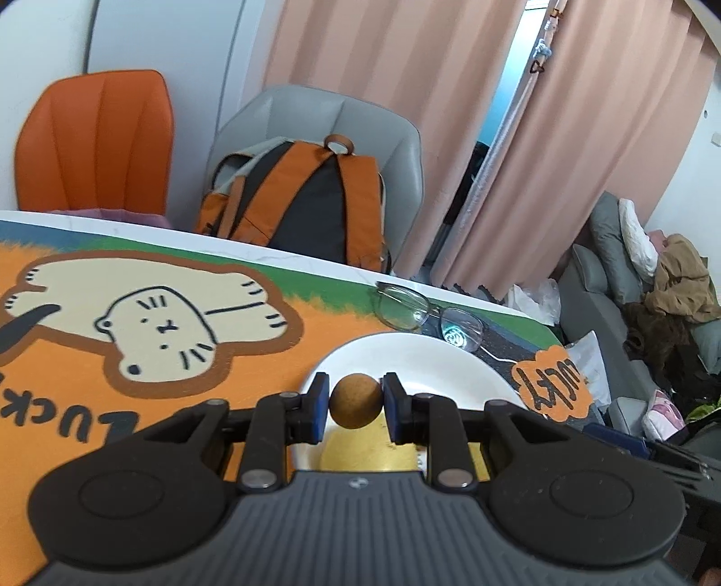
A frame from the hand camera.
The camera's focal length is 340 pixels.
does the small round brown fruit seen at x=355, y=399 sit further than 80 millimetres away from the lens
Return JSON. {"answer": true}
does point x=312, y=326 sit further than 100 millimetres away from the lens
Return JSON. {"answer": true}
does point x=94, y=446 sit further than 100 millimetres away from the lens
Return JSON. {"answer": true}
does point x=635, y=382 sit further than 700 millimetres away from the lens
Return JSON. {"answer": true}
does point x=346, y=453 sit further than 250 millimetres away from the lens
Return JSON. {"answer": false}
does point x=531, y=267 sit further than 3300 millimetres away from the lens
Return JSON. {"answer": false}
